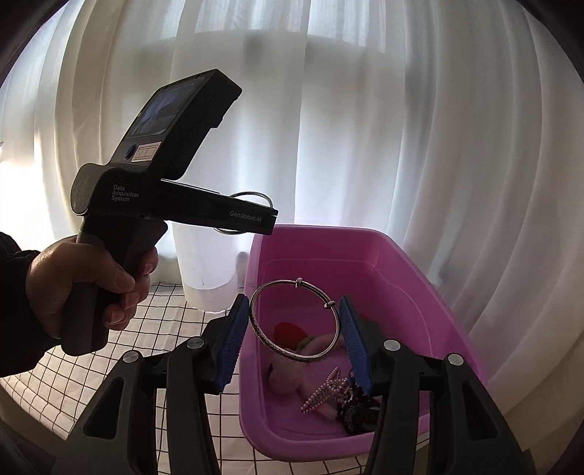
Depth-wise, the spot at pixel column 145, row 312 or the pearly hair clip seen at column 325, row 393: which comes first? Tell me briefly.
Answer: The pearly hair clip seen at column 325, row 393, I think.
how far is it the pearly hair clip seen at column 325, row 393 to the checked cloth seen at column 161, row 329
In cm, please. Tell me briefly.
Answer: Around 33.8 centimetres.
Tell which is farther away: the checked cloth seen at column 161, row 329 or the spot at pixel column 131, row 137. Tell me briefly.
Answer: The checked cloth seen at column 161, row 329 is further away.
Can you estimate how far the spot at pixel column 145, row 312 is from the spot at pixel column 248, row 187? In cm, please. Tell me briefly.
Answer: It's about 35.5 centimetres.
whether the spot at pixel column 248, row 187 is farther from the viewer than the spot at pixel column 241, row 246
Answer: no
Now find how far the spot at pixel column 131, row 137 is from the spot at pixel column 354, row 173. In cm, please. Tell me briefly.
Answer: They're about 37.0 centimetres apart.
For this image, determine the depth of the spot at pixel column 414, row 147. In cm, please. Tell me briefly.
Answer: Approximately 38.4 centimetres.
Say the depth of the spot at pixel column 354, row 173. In cm, please. Tell me briefly.
Answer: 39.6 centimetres or so.
